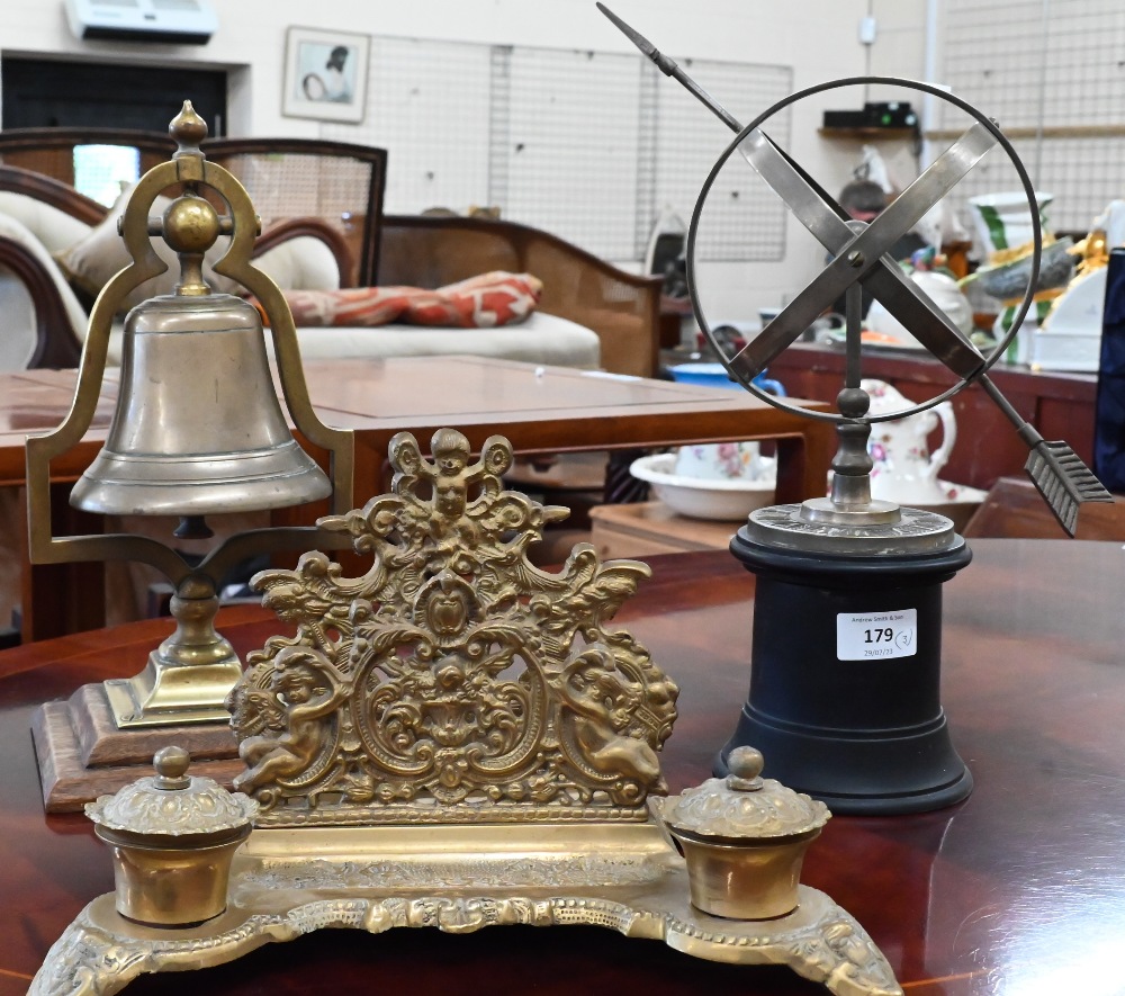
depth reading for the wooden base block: 1134 millimeters
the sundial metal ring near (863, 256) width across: 171 millimeters
